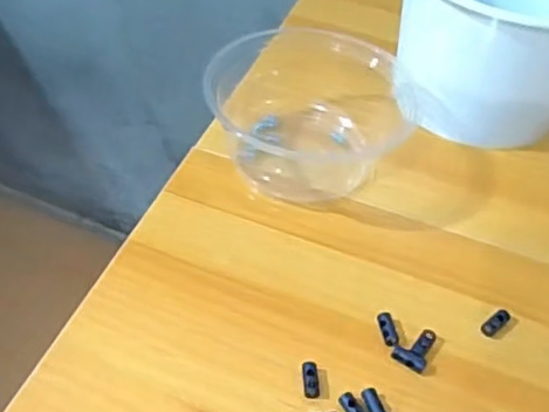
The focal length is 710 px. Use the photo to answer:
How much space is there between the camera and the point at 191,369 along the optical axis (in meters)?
0.367

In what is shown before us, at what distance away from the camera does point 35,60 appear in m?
0.856

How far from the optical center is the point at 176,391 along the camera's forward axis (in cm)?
35.6

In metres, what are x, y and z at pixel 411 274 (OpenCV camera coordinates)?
(0.079, 0.040, 0.427)

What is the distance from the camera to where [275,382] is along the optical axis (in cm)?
36.9

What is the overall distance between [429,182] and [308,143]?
8.3cm

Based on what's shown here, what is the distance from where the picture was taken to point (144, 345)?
1.222 feet

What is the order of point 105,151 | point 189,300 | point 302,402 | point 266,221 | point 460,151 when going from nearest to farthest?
point 302,402 < point 189,300 < point 266,221 < point 460,151 < point 105,151

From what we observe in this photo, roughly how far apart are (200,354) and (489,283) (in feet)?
0.568

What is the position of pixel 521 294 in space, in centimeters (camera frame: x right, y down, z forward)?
(13.9, 5.1, 42.5)

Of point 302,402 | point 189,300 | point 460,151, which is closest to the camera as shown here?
point 302,402

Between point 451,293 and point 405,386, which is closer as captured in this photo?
point 405,386

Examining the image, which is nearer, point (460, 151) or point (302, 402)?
point (302, 402)

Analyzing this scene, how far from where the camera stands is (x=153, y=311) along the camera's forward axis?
389mm

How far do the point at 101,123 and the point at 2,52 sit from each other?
164 mm

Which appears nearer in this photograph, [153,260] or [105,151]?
[153,260]

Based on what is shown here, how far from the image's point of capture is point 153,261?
0.415 meters

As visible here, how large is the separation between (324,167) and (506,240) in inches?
4.75

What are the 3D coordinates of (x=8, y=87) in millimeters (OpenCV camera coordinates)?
(-365, -164, 953)

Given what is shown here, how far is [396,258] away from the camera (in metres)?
0.435

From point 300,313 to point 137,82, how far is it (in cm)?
52.3

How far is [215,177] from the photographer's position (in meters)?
0.471

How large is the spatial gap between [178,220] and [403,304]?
14.1cm
